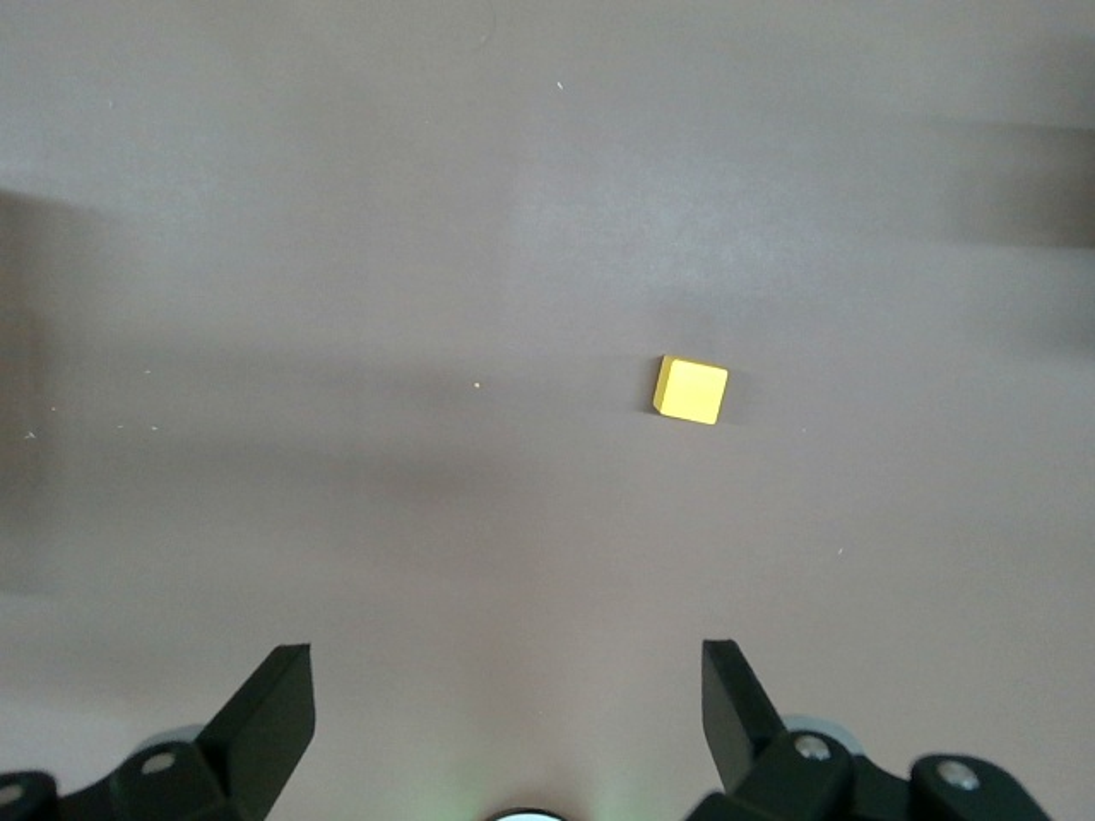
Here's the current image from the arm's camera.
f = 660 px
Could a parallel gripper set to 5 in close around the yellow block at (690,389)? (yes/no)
Yes
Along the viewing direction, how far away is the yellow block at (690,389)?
That's 0.574 m.
